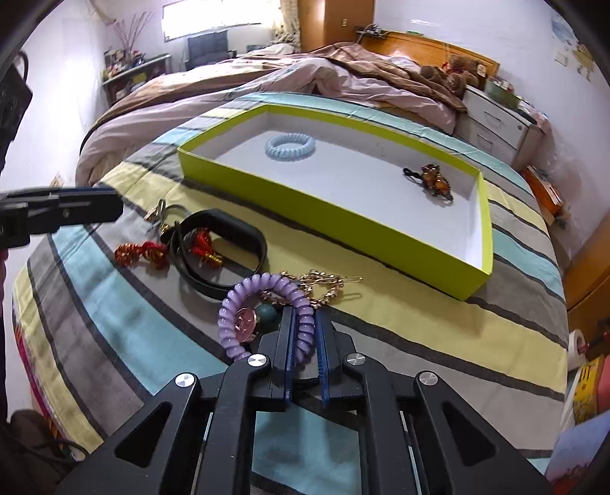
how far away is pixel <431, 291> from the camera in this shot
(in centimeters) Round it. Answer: 14 cm.
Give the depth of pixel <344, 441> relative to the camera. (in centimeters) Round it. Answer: 9 cm.
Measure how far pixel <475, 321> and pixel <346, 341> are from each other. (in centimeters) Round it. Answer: 11 cm.
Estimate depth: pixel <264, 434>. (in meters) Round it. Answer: 0.09 m.
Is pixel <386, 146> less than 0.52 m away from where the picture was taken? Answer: Yep.
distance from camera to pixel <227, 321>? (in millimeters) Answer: 115 mm.
